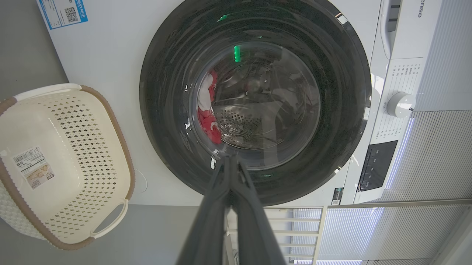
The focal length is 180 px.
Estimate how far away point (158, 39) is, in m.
0.313
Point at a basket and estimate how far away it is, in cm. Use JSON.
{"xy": [68, 173], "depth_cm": 40.3}
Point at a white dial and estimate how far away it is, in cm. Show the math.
Location: (402, 102)
Opposite edges: (388, 100), (413, 108)
Apparent size = √((413 − 388)² + (108 − 100)²) = 26 px
True size ≈ 5.2 cm
Depth = focal length × true size ÷ apparent size = 180 × 5.2 ÷ 26 = 36.0 cm
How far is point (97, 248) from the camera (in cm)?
47.6
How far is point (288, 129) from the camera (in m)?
0.427
